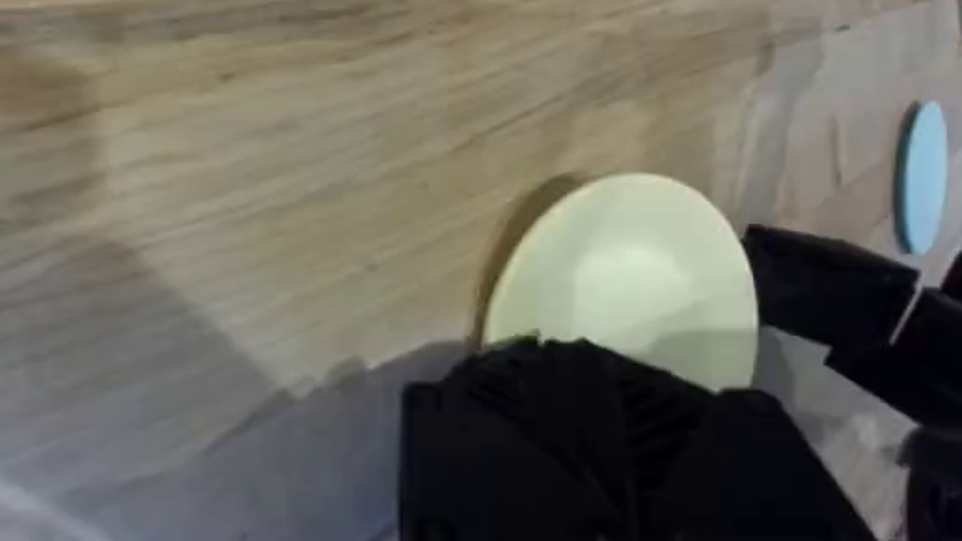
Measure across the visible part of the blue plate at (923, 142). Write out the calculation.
Physical span ≈ 11.1 cm
Edges: (922, 105), (922, 252)
Apparent span = 252 - 105 = 147 px
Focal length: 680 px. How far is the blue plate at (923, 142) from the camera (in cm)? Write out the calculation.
Distance from the camera = focal length * physical span / apparent span = 680 * 11.1 / 147 = 51.3 cm
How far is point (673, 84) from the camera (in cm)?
26.7
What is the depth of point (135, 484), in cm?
13.6
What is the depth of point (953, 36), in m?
0.56
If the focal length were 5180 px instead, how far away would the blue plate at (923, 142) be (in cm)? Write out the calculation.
Distance from the camera = focal length * physical span / apparent span = 5180 * 11.1 / 147 = 391.1 cm
